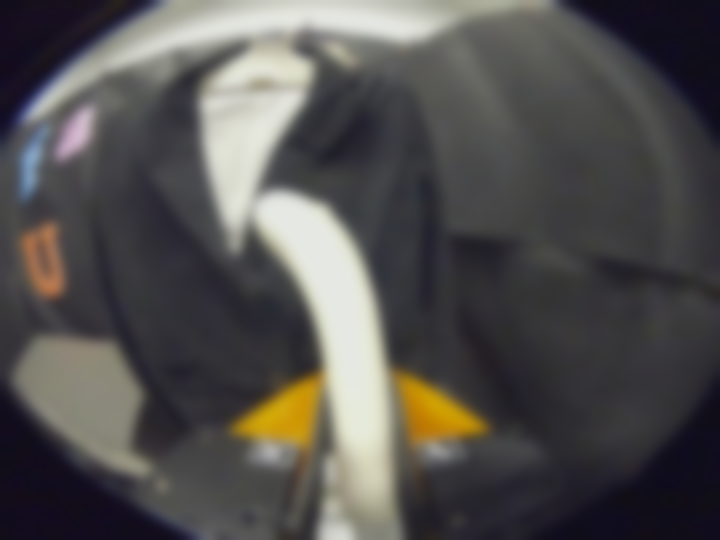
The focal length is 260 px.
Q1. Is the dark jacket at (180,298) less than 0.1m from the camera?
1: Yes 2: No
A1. 2: No

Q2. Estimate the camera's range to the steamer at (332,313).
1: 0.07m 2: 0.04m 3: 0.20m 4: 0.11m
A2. 4: 0.11m

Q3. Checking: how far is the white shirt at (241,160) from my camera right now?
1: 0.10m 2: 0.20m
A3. 2: 0.20m

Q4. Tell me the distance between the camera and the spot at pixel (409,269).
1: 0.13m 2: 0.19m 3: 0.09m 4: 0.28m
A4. 4: 0.28m

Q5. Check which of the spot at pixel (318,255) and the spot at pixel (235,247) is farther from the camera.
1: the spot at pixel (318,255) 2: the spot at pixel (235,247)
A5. 2: the spot at pixel (235,247)

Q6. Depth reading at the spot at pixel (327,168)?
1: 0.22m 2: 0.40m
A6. 1: 0.22m

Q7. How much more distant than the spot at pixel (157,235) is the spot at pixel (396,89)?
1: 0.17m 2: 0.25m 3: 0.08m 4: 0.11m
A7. 3: 0.08m

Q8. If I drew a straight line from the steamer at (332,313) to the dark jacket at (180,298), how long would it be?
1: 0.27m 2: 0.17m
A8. 2: 0.17m

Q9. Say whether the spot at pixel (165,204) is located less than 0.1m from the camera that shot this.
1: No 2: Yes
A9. 1: No

